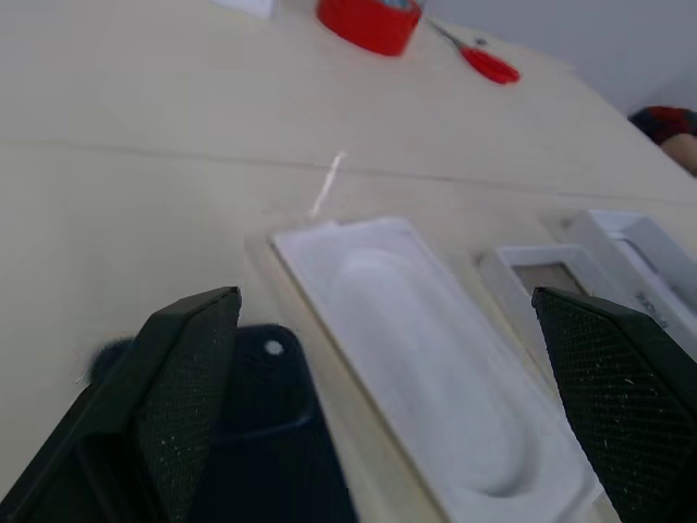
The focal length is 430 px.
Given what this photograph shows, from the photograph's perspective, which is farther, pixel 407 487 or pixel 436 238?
pixel 436 238

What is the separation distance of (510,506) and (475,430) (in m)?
0.03

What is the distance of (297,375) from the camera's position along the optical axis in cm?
16.9

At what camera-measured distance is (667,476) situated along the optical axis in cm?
6.0

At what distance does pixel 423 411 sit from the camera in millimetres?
188

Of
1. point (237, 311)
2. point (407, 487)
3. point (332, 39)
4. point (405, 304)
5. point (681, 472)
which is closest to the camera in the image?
point (681, 472)

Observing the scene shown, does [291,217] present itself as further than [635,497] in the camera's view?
Yes

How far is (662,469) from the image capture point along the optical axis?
0.06m

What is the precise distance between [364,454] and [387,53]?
0.43 metres

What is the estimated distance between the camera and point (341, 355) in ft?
0.64

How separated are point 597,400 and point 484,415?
0.13 meters

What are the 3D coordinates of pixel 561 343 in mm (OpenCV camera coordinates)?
(45, 17, 90)

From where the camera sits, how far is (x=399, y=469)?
168 mm

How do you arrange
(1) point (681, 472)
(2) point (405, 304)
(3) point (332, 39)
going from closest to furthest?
(1) point (681, 472) → (2) point (405, 304) → (3) point (332, 39)

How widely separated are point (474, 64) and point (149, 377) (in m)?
0.61

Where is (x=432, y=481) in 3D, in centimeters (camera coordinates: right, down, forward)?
(3.3, 8.6, 16.7)

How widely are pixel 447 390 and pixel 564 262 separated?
7.28 inches

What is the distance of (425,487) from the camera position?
166mm

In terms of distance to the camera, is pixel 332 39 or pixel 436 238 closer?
pixel 436 238

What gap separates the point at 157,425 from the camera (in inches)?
2.39

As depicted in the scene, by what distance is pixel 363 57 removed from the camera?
0.46m

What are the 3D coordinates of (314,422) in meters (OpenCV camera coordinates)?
(-0.013, 0.059, 0.160)

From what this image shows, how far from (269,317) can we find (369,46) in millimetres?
375
